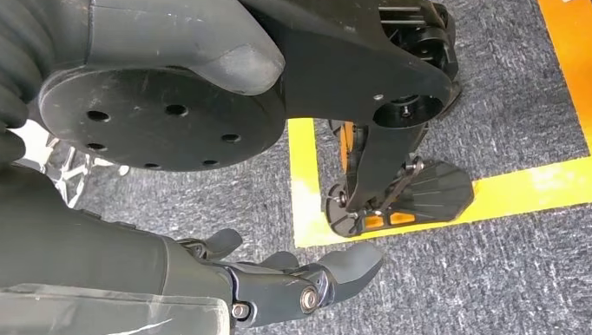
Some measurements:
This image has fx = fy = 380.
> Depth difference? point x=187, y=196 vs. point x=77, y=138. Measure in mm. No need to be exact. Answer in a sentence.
Point x=187, y=196 is 754 millimetres farther back.
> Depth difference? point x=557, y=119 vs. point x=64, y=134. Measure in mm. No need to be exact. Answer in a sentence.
Point x=557, y=119 is 399 millimetres farther back.
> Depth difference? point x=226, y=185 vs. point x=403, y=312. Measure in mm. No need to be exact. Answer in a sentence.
Point x=226, y=185 is 268 millimetres farther back.
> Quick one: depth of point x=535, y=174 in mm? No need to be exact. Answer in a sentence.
I'd estimate 558 millimetres.
